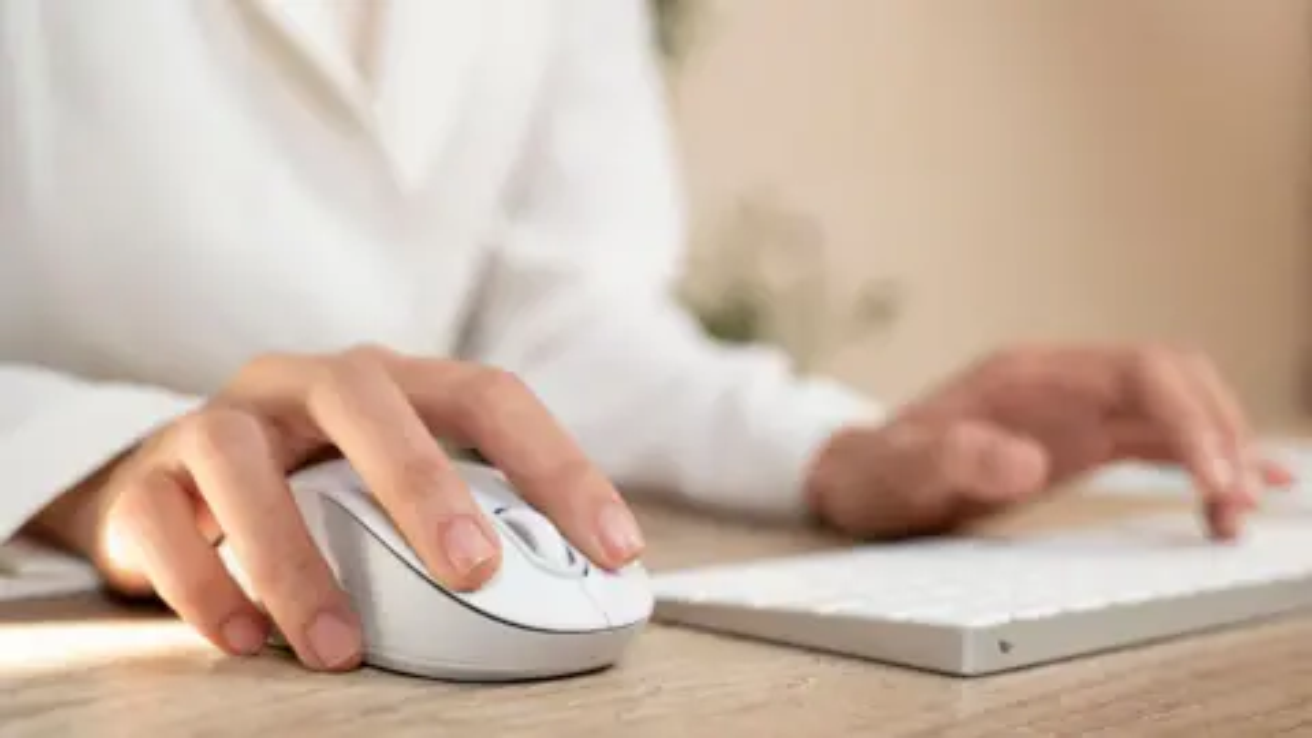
Question: Tell me how far into the scene the white computer mouse sits, measured from the camera. Reply in plain English.
Answer: The picture puts the white computer mouse at a depth of 596 millimetres.

